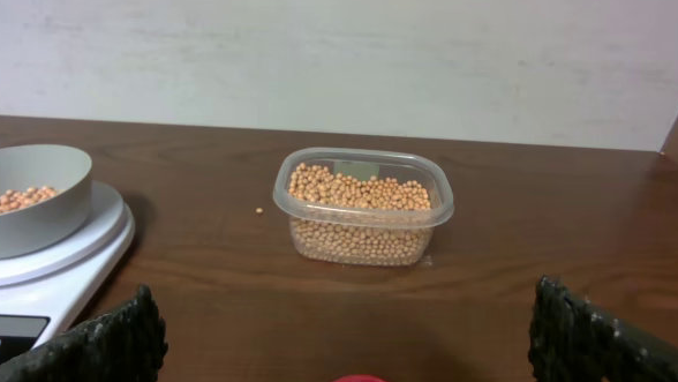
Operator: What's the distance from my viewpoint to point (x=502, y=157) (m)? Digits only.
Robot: 0.572
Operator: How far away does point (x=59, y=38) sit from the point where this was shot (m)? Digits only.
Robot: 0.539
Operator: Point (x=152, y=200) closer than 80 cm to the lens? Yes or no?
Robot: Yes
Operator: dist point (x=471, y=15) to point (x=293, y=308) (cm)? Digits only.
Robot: 46.8
